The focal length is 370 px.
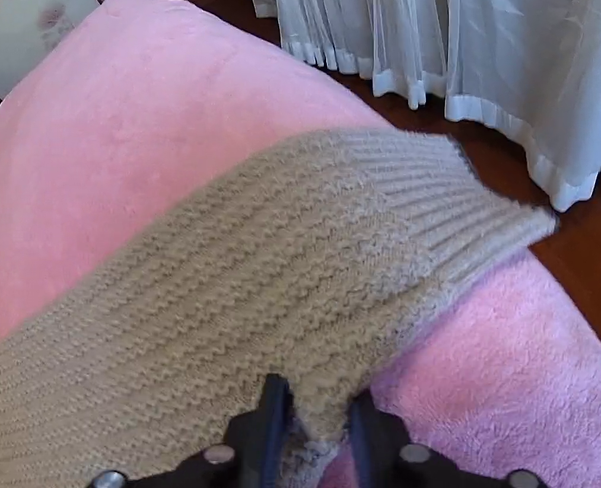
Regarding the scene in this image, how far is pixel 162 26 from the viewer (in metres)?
0.32

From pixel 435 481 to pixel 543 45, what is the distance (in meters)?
0.63

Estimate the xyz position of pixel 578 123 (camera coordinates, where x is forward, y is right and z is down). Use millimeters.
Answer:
(445, 445, -216)

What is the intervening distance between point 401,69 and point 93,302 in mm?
799

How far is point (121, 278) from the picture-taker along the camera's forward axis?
0.15m

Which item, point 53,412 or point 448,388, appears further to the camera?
point 53,412

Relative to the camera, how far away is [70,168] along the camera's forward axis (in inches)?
9.24

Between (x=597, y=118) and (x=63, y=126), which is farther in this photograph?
(x=597, y=118)

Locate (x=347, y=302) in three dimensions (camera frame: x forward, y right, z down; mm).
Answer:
(113, 15, 18)

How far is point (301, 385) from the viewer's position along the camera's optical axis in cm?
10.5

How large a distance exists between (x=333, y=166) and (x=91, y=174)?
17.0cm

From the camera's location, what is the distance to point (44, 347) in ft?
0.49

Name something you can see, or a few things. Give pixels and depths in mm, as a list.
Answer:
- sweater (218,296): 130 mm

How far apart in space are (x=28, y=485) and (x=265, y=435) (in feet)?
0.47

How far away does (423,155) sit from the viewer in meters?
0.15

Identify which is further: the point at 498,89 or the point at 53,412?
the point at 498,89

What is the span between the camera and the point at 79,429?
0.389 ft

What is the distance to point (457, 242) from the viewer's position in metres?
0.12
